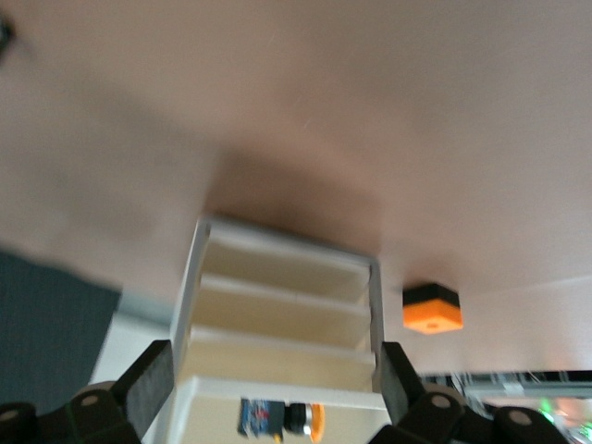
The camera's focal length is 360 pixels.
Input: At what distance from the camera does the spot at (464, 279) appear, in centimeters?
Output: approximately 60.6 cm
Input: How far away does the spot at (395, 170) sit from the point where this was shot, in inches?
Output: approximately 14.9 in
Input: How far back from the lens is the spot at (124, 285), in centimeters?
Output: approximately 80.5 cm
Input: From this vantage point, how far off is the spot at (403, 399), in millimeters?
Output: approximately 116 mm
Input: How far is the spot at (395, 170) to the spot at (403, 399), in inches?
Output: approximately 11.6 in
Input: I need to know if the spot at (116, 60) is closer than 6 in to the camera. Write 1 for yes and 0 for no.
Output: 0
